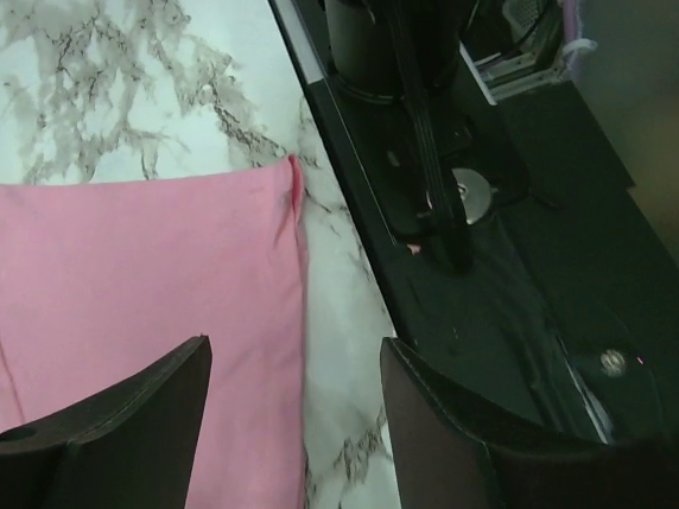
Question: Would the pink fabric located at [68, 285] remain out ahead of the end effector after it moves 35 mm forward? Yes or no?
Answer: Yes.

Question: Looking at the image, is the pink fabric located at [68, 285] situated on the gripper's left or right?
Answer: Hmm, left.

